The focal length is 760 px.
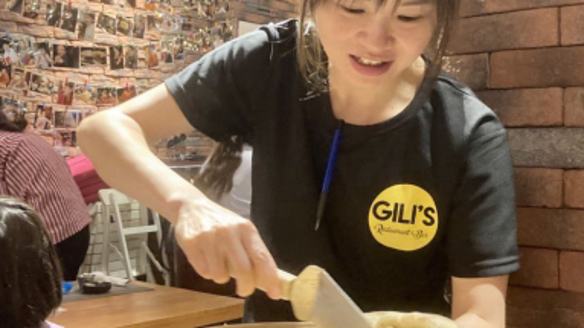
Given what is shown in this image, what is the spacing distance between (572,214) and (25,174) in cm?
320

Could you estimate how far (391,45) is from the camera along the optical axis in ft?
3.12

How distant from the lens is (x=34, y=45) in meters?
4.93

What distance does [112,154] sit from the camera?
3.30 ft

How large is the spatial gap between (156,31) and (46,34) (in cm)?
101

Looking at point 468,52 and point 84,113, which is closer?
point 468,52

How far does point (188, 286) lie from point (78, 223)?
1096mm

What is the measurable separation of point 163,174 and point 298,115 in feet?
0.81

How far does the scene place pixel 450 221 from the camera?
1031 mm

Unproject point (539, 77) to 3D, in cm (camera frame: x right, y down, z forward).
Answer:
(40, -14, 124)

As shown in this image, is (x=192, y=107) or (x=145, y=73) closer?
(x=192, y=107)

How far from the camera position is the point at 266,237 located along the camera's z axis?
1119 millimetres

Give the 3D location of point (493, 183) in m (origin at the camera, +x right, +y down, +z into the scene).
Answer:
(0.27, 0.03, 1.02)

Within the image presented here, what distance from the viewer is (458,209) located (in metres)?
1.02

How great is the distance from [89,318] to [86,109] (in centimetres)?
324

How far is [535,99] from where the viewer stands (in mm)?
1244

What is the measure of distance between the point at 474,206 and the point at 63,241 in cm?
331

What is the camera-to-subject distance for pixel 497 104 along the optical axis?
1.30 m

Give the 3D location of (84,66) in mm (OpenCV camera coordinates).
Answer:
(-1449, -683, 5297)

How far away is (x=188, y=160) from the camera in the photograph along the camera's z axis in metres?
5.85

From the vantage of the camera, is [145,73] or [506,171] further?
[145,73]

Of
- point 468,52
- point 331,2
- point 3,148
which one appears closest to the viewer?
point 331,2

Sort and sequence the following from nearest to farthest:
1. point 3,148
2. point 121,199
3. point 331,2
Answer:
point 331,2
point 3,148
point 121,199
